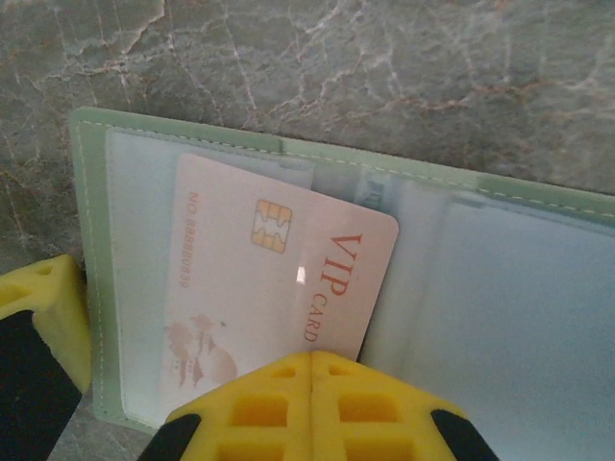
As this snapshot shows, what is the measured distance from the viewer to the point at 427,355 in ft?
0.293

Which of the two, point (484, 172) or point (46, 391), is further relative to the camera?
point (46, 391)

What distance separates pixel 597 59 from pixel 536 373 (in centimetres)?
6.4

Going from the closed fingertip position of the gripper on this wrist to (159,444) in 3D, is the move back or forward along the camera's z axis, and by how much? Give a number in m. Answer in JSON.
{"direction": "back", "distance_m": 0.037}

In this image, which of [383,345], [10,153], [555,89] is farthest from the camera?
[10,153]

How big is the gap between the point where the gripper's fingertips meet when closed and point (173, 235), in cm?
5.1

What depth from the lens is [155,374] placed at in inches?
4.67

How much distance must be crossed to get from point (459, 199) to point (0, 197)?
0.152 metres

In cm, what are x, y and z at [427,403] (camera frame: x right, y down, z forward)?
(2.0, 3.1, 6.6)

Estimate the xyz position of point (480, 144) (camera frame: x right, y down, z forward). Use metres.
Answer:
(0.034, -0.017, 0.075)

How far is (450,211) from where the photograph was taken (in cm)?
7.8

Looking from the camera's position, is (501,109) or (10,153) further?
(10,153)

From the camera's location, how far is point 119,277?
0.113 meters

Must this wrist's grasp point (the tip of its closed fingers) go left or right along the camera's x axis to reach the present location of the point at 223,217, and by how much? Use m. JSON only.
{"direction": "left", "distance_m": 0.022}

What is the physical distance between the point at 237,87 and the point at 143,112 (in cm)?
3.1

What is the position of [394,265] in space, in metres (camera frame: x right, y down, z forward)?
(0.019, 0.009, 0.085)

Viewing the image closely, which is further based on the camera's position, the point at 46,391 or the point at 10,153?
the point at 10,153

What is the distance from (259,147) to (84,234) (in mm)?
67

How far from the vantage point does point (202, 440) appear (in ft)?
0.188

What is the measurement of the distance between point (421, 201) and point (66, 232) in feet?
0.379

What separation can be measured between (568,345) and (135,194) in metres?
0.111

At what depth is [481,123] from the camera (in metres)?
0.074

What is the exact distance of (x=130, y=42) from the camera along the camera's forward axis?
3.87 inches

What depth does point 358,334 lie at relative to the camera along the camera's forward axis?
92 millimetres

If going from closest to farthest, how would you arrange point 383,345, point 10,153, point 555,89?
point 555,89 → point 383,345 → point 10,153

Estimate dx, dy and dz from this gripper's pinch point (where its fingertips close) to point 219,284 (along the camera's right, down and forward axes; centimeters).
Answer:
(-2.5, -2.0, 0.6)

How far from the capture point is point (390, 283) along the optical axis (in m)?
0.087
